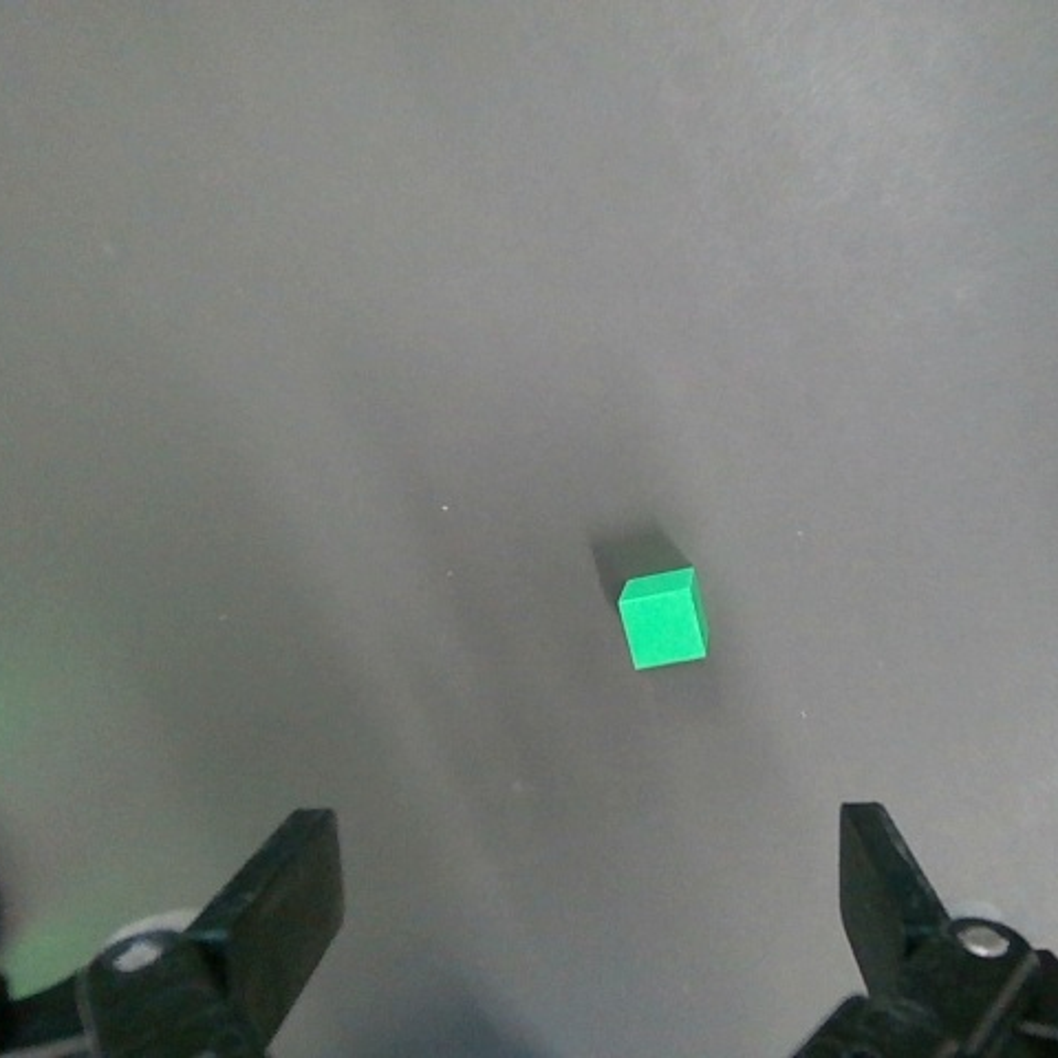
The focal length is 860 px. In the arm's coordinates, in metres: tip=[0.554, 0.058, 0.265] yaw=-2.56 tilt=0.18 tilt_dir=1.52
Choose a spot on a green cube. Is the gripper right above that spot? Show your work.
Green cube: at (662, 605)
Where the gripper would land: (681, 537)
Error right in the picture ≈ -0.007 m
Error up in the picture ≈ -0.025 m
Picture right, in the arm's axes = (cos(yaw), sin(yaw)) = (cos(-2.56), sin(-2.56)) = (-0.836, -0.549)
Picture up, in the arm's axes = (-sin(yaw), cos(yaw)) = (0.549, -0.836)
Move = error right × picture right + error up × picture up = -0.007 × (-0.836, -0.549) + (-0.025) × (0.549, -0.836) = (-0.008, 0.025) m
New position = tip + move = (0.554, 0.058) + (-0.008, 0.025) = (0.546, 0.083) m
Distance to move = √((-0.008)² + 0.025²) = 0.026 m
Lined up (within 0.02 m)? 0.026 ≥ 0.02, so no
